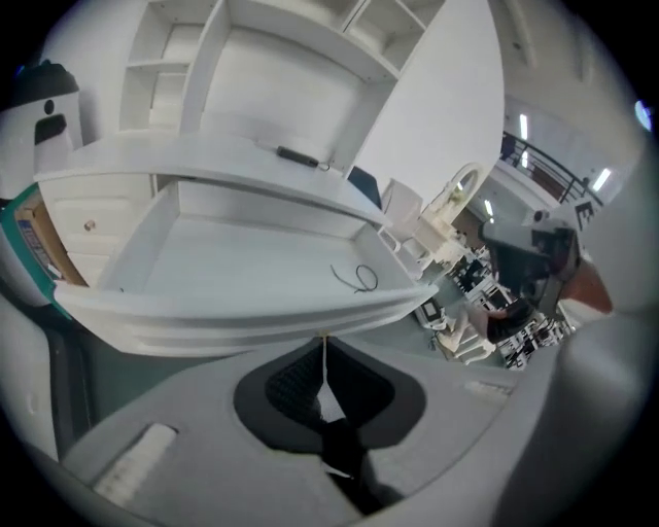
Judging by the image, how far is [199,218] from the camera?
0.972ft

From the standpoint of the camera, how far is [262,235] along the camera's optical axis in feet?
1.179

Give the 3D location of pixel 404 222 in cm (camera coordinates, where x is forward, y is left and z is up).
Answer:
(126.0, -67.9, 33.6)

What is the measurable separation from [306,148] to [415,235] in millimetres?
1215

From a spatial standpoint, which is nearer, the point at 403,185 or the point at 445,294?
the point at 403,185

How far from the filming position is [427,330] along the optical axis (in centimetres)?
135.1

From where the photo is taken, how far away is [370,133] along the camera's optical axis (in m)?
0.542

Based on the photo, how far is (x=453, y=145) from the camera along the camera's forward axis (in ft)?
2.950

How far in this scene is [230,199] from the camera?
311 millimetres

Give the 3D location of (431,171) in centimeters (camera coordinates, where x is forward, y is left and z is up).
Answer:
(105.9, -88.9, 75.9)

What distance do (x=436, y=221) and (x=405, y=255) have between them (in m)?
0.567

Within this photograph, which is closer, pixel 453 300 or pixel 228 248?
pixel 228 248

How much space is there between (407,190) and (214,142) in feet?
4.191

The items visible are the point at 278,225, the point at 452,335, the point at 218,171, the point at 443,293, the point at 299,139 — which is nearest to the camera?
the point at 218,171

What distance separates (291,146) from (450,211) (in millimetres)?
1614

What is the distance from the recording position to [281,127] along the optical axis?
594 millimetres

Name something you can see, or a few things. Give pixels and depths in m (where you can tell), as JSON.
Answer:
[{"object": "drawer", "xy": [227, 268], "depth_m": 0.257}, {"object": "cable", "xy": [360, 274]}]

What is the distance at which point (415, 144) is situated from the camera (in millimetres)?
847
